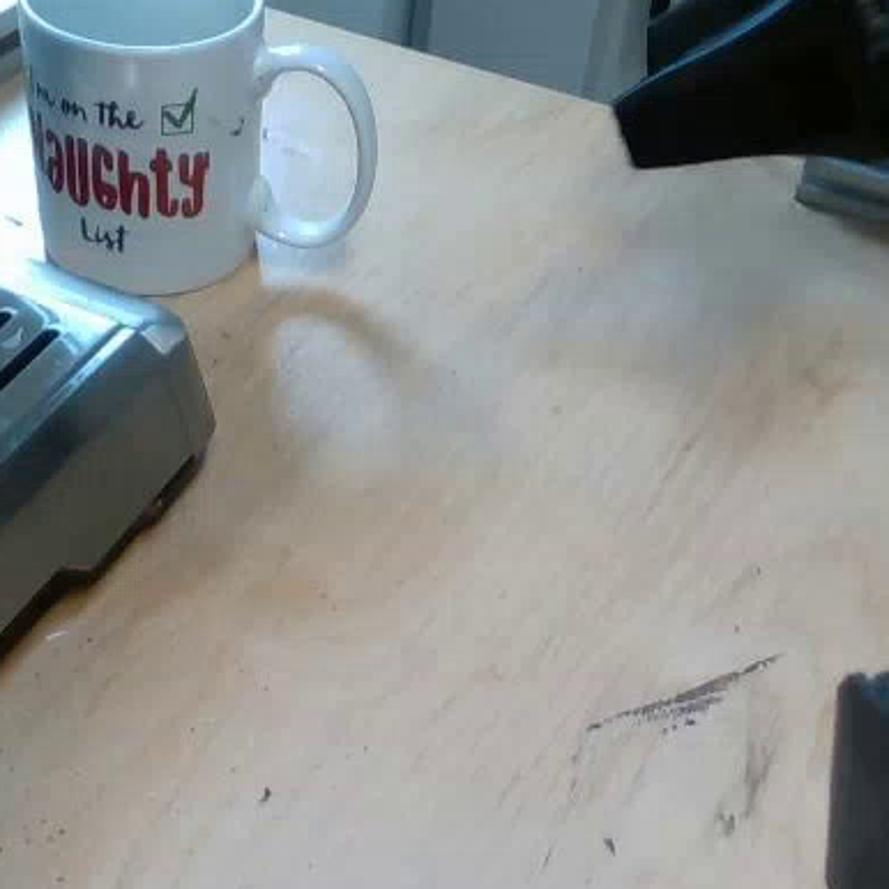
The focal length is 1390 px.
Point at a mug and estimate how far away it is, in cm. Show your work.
Pixel: (148, 65)
Edges: (30, 132), (367, 94)
Size in the image = sqrt((367 - 30)^2 + (132 - 94)^2) = 339 px
True size: about 11.5 cm
Distance = focal length * true size / size in the image = 1390 * 11.5 / 339 = 47.2 cm
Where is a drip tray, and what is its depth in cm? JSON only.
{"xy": [47, 383], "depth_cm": 37.1}
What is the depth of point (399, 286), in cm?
51.5
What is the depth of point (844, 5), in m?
0.364
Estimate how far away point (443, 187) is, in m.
0.568
